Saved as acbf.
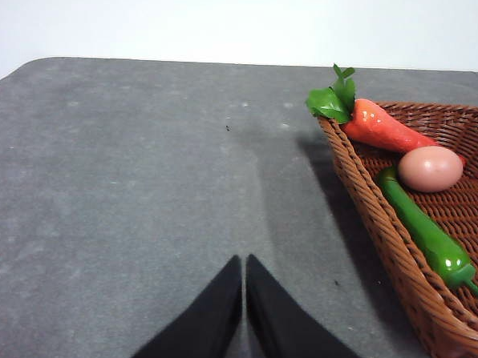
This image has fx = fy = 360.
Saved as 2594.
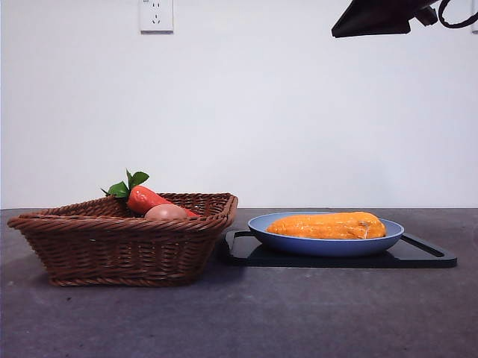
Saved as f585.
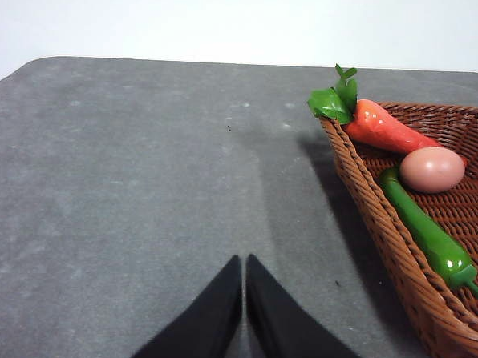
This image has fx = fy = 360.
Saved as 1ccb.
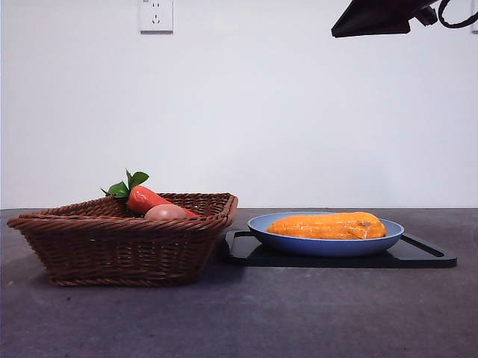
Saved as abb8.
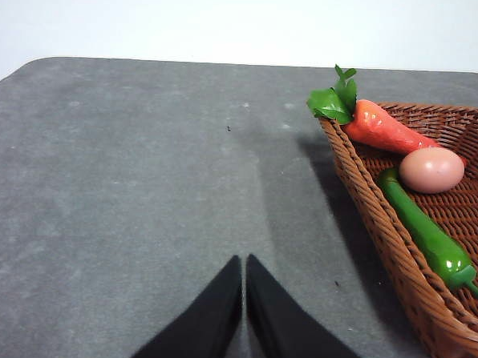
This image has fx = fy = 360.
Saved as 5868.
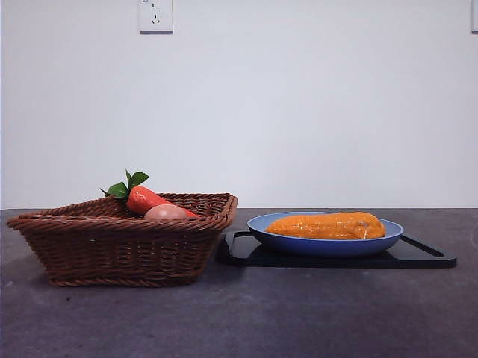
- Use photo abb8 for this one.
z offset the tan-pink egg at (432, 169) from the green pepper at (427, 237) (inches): 3
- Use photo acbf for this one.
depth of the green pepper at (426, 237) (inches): 10
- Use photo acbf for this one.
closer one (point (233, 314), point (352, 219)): point (233, 314)
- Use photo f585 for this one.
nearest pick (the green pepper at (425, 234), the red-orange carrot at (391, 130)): green pepper
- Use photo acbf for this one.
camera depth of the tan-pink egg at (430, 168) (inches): 13
